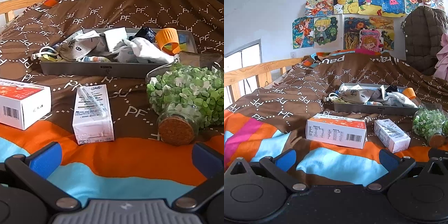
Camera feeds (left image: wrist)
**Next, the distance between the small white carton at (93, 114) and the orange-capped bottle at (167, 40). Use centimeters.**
Estimated: 21.6 centimeters.

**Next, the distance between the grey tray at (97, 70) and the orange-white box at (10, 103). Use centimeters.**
Estimated: 20.1 centimeters.

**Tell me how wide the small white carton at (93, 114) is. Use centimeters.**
5.2 centimeters, roughly.

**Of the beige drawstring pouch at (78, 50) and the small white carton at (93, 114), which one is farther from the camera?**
The farther one is the beige drawstring pouch.

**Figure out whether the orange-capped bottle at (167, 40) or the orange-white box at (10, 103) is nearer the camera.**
the orange-white box

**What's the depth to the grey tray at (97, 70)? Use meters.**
The depth is 0.413 meters.

